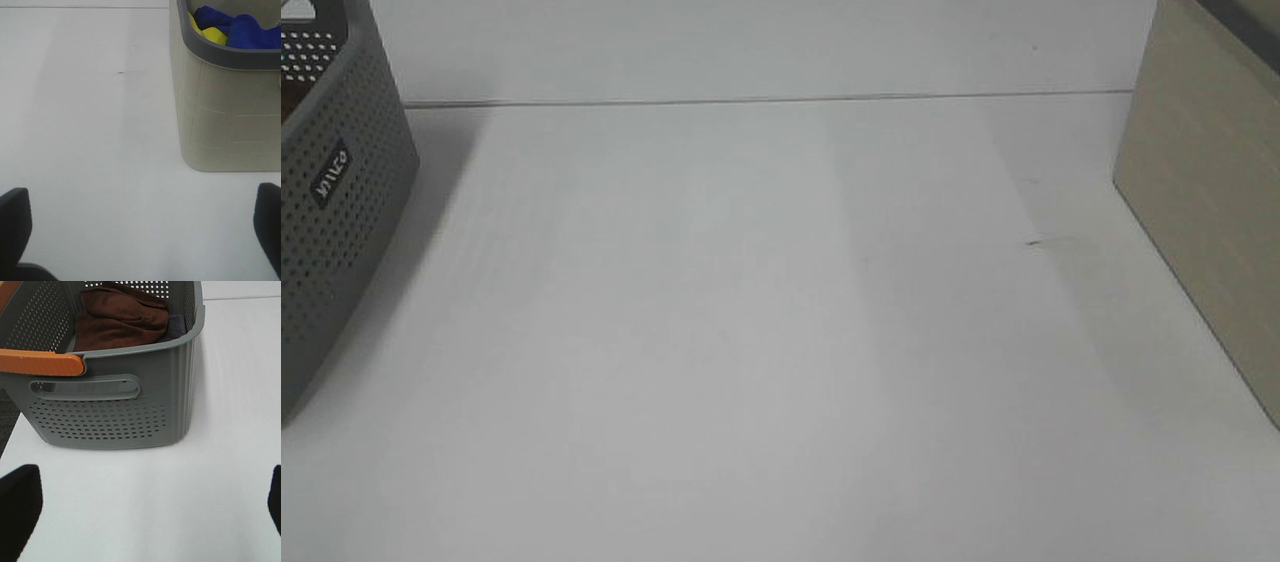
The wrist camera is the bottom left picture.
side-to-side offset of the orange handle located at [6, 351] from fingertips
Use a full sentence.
The horizontal offset in the image from the tool tip to the orange handle located at [6, 351] is 142 millimetres to the left.
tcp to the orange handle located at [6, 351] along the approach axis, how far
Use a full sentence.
Ignoring sideways offset, the orange handle located at [6, 351] is ahead of the fingertips along the gripper's pointing direction by 182 millimetres.
